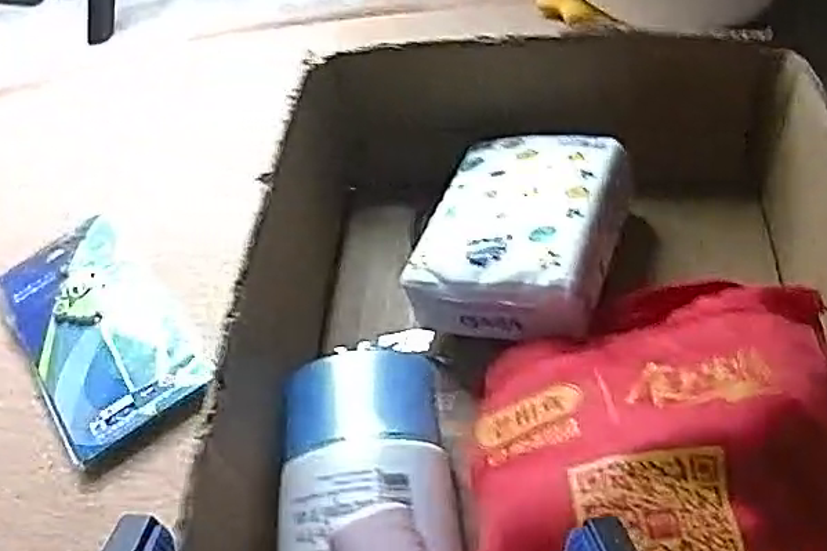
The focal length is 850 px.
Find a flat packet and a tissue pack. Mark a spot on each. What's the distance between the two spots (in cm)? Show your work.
Flat packet: pixel (104, 341), depth ~ 29.5 cm
Tissue pack: pixel (522, 235), depth ~ 24.3 cm
Difference in the image plane ~ 14.4 cm
Depth difference = 29.5 - 24.3 = 5.2 cm
Distance = sqrt(difference in the image plane**2 + depth difference**2) = sqrt(14.4**2 + 5.2**2) = 15.3 cm
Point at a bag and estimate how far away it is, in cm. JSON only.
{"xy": [667, 449], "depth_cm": 18.2}
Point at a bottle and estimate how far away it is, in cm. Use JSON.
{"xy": [363, 463], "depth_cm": 21.4}
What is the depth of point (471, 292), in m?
0.241
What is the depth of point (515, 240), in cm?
24.3
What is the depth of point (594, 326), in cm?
24.3
